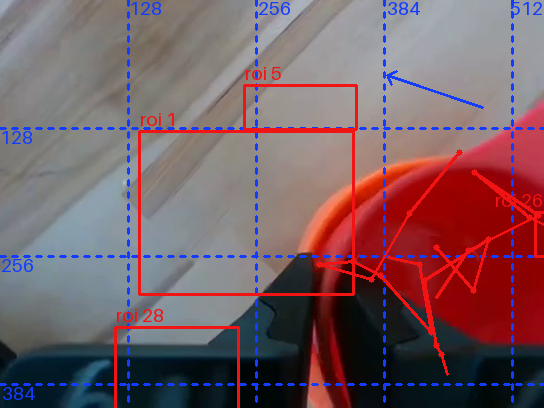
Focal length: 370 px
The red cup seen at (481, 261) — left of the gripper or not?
No.
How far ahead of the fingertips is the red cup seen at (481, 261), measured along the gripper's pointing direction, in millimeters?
28mm.
